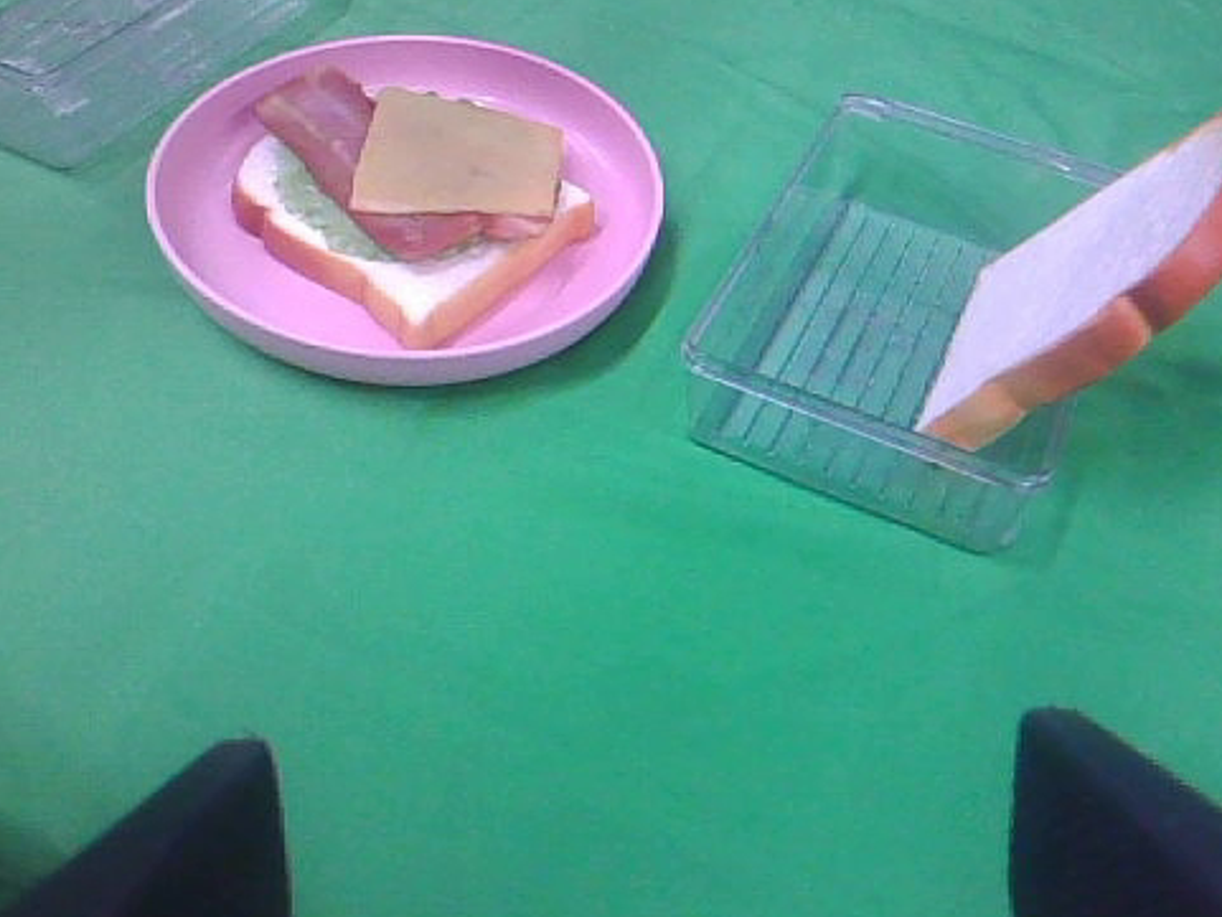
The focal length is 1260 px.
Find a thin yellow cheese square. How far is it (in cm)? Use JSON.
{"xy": [435, 153], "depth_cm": 52.3}
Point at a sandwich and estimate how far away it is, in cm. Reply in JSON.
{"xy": [417, 204], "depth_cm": 49.8}
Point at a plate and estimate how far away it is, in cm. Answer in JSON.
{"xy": [301, 323], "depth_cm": 49.0}
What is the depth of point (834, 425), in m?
0.435
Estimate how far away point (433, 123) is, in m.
0.538
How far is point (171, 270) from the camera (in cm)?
51.1
